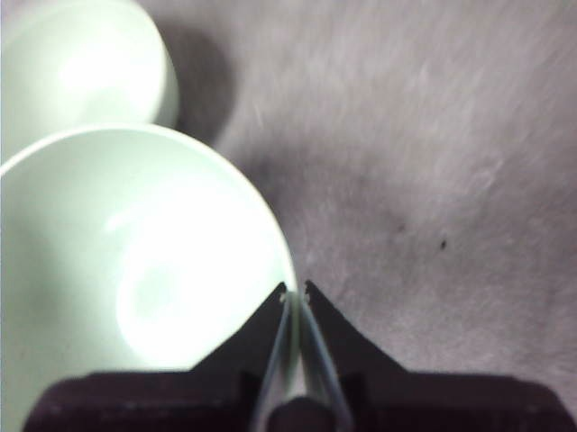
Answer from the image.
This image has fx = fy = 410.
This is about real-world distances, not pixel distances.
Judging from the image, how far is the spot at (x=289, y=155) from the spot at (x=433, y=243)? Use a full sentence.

The spot at (x=289, y=155) and the spot at (x=433, y=243) are 101 millimeters apart.

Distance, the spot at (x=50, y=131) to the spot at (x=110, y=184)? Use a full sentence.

distance from the spot at (x=50, y=131) to the spot at (x=110, y=184) is roughly 156 millimeters

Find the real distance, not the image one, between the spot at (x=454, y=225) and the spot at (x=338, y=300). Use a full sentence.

From the spot at (x=454, y=225) to the spot at (x=338, y=300) it is 77 millimeters.

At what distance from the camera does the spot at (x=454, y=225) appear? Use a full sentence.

The spot at (x=454, y=225) sits 226 millimeters from the camera.

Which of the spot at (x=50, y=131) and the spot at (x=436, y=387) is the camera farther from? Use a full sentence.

Between the spot at (x=50, y=131) and the spot at (x=436, y=387), the object deeper in the scene is the spot at (x=50, y=131).

